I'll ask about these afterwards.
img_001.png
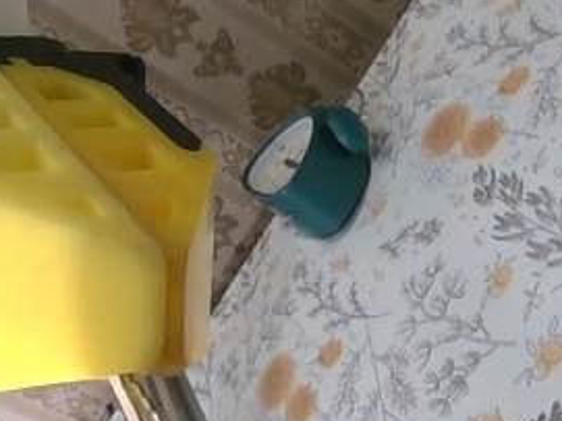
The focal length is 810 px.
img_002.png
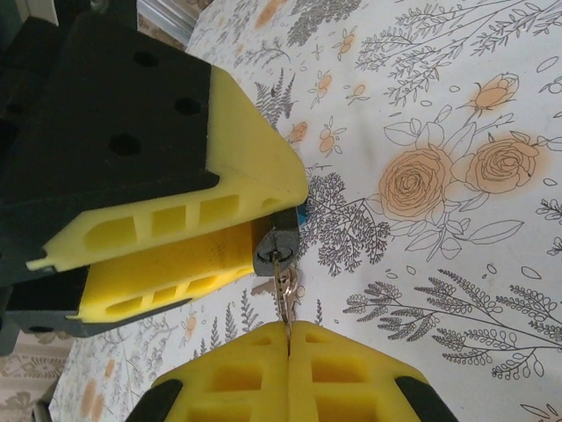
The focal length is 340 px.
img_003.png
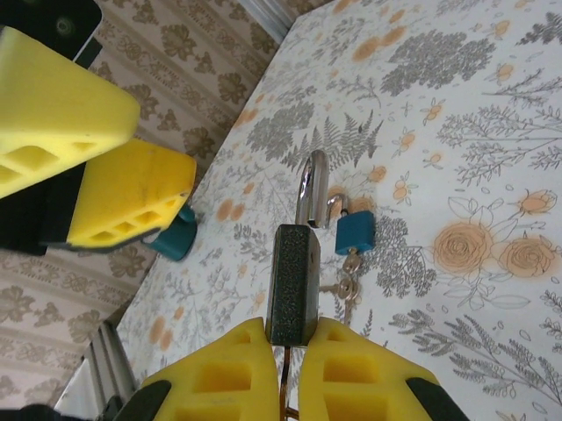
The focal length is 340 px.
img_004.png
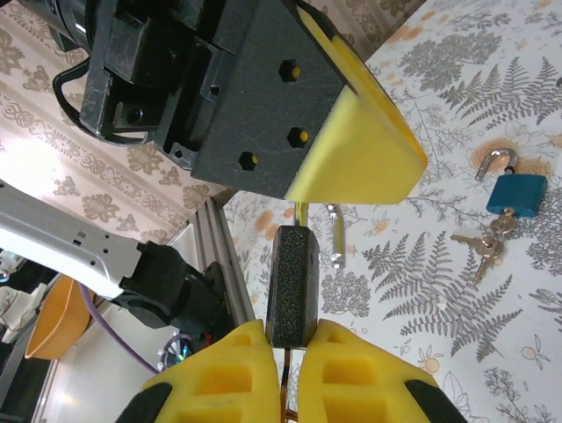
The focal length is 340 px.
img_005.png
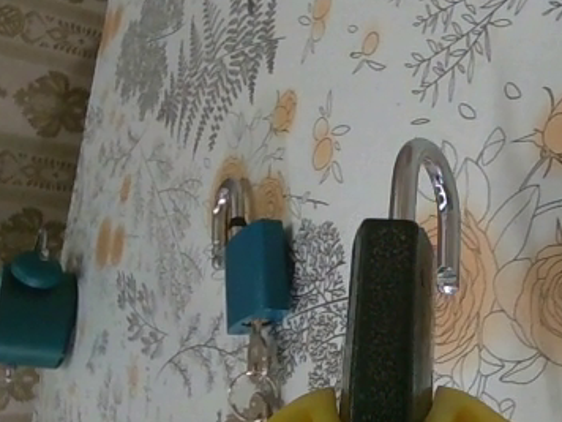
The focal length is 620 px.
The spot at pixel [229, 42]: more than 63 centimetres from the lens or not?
Nope

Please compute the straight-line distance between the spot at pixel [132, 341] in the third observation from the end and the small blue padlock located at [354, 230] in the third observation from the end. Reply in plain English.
About 42.7 centimetres.

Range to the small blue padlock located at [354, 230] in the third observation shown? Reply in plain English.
30.8 centimetres, roughly.

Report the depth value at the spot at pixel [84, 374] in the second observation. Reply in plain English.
Roughly 43.2 centimetres.

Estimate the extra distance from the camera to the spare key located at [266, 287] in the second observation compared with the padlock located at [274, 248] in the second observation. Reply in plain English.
13.2 centimetres behind.

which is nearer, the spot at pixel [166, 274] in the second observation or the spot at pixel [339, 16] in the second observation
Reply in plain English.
That's the spot at pixel [166, 274] in the second observation.

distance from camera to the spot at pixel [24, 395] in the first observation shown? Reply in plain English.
75.4 centimetres.

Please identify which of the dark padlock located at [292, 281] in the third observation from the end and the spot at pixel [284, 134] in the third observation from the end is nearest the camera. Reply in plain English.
The dark padlock located at [292, 281] in the third observation from the end, by the look of it.

